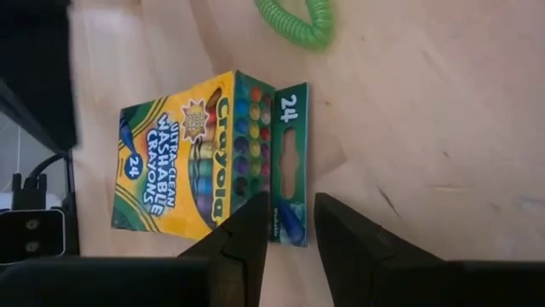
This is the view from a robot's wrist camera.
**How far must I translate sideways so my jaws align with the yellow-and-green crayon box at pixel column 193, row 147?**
left 1.7 in

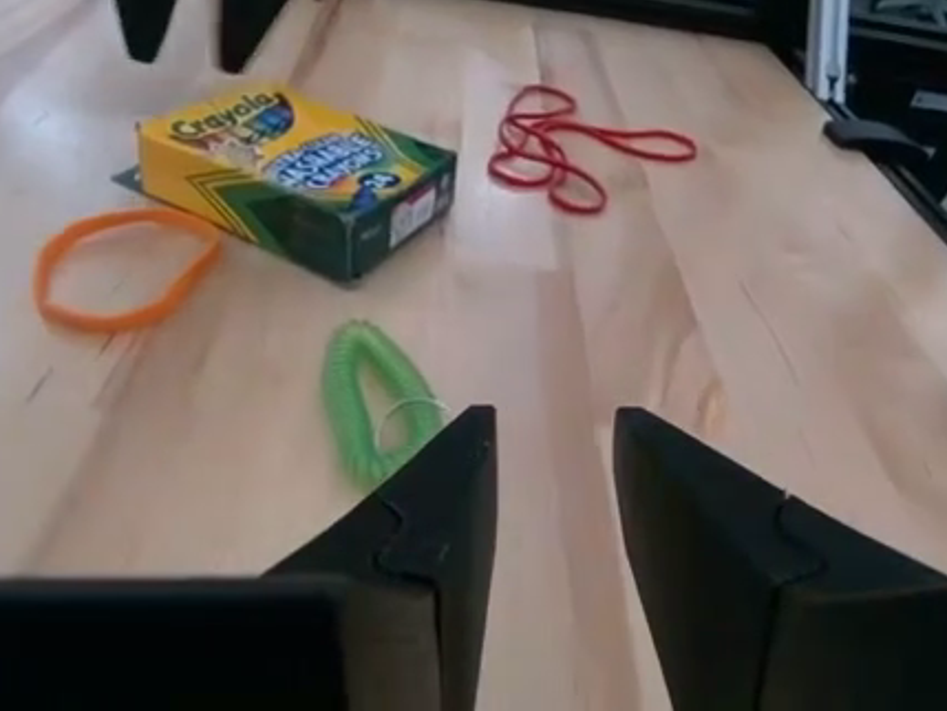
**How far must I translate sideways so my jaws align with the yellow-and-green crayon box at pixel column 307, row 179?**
left 3.0 in

